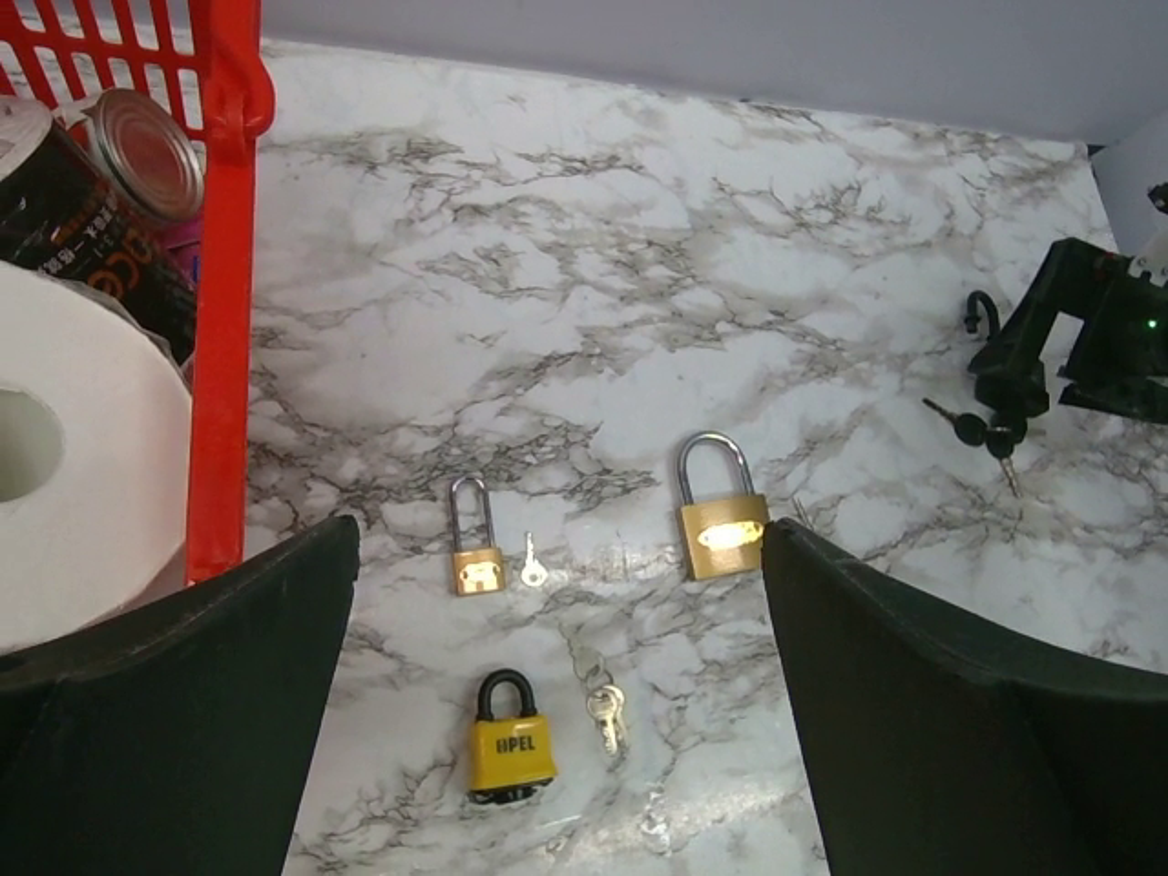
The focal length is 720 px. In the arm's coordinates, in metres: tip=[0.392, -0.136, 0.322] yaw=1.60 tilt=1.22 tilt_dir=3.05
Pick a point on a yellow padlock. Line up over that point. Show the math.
Yellow padlock: at (477, 566)
Where the gripper would land: (415, 633)
Gap right in the image ≈ 0.033 m
Gap up in the image ≈ 0.040 m
Image right, in the arm's axes = (cos(yaw), sin(yaw)) = (cos(1.60), sin(1.60)) = (-0.029, 1.000)
Image up, in the arm's axes = (-sin(yaw), cos(yaw)) = (-1.000, -0.029)
Move = gap right · image right + gap up · image up = 0.033 · (-0.029, 1.000) + 0.040 · (-1.000, -0.029) = (-0.041, 0.032) m
Goal = tip + move = (0.392, -0.136) + (-0.041, 0.032) = (0.351, -0.104) m
Distance to move = √((-0.041)² + 0.032²) = 0.052 m
Lined up before moving (within 0.02 m)? 0.052 ≥ 0.02, so no
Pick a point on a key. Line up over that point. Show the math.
Key: at (533, 575)
Where the gripper would land: (415, 633)
Gap right in the image ≈ 0.071 m
Gap up in the image ≈ 0.037 m
Image right, in the arm's axes = (cos(yaw), sin(yaw)) = (cos(1.60), sin(1.60)) = (-0.029, 1.000)
Image up, in the arm's axes = (-sin(yaw), cos(yaw)) = (-1.000, -0.029)
Move = gap right · image right + gap up · image up = 0.071 · (-0.029, 1.000) + 0.037 · (-1.000, -0.029) = (-0.039, 0.070) m
Goal = tip + move = (0.392, -0.136) + (-0.039, 0.070) = (0.353, -0.066) m
Distance to move = √((-0.039)² + 0.070²) = 0.080 m
Lined up before moving (within 0.02 m)? 0.080 ≥ 0.02, so no
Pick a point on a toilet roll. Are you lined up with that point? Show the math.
Toilet roll: at (95, 409)
Where the gripper would land: (415, 633)
Gap right in the image ≈ -0.114 m
Gap up in the image ≈ 0.044 m
Image right, in the arm's axes = (cos(yaw), sin(yaw)) = (cos(1.60), sin(1.60)) = (-0.029, 1.000)
Image up, in the arm's axes = (-sin(yaw), cos(yaw)) = (-1.000, -0.029)
Move = gap right · image right + gap up · image up = -0.114 · (-0.029, 1.000) + 0.044 · (-1.000, -0.029) = (-0.041, -0.115) m
Goal = tip + move = (0.392, -0.136) + (-0.041, -0.115) = (0.351, -0.251) m
Distance to move = √((-0.041)² + (-0.115)²) = 0.122 m
Lined up (within 0.02 m)? 0.122 ≥ 0.02, so no
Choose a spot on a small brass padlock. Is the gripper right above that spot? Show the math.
Small brass padlock: at (723, 528)
Where the gripper would land: (415, 633)
Gap right in the image ≈ 0.197 m
Gap up in the image ≈ 0.072 m
Image right, in the arm's axes = (cos(yaw), sin(yaw)) = (cos(1.60), sin(1.60)) = (-0.029, 1.000)
Image up, in the arm's axes = (-sin(yaw), cos(yaw)) = (-1.000, -0.029)
Move = gap right · image right + gap up · image up = 0.197 · (-0.029, 1.000) + 0.072 · (-1.000, -0.029) = (-0.078, 0.195) m
Goal = tip + move = (0.392, -0.136) + (-0.078, 0.195) = (0.314, 0.059) m
Distance to move = √((-0.078)² + 0.195²) = 0.210 m
Lined up (within 0.02 m)? 0.210 ≥ 0.02, so no
